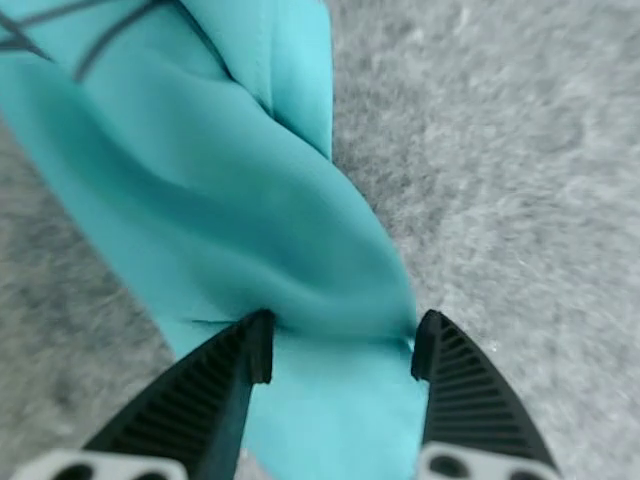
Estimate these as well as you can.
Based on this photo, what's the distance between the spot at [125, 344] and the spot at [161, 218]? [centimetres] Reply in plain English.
The distance of the spot at [125, 344] from the spot at [161, 218] is about 5.2 cm.

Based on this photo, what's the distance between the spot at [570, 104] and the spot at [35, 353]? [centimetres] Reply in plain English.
The distance of the spot at [570, 104] from the spot at [35, 353] is about 20.2 cm.

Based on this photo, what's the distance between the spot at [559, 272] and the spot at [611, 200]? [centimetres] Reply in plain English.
The distance of the spot at [559, 272] from the spot at [611, 200] is about 2.9 cm.

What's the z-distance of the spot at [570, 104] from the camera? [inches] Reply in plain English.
The spot at [570, 104] appears at a camera distance of 5.8 in.

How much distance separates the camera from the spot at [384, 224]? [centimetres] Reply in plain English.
The spot at [384, 224] sits 15.2 cm from the camera.

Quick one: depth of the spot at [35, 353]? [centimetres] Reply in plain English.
The spot at [35, 353] has a depth from the camera of 16.1 cm.

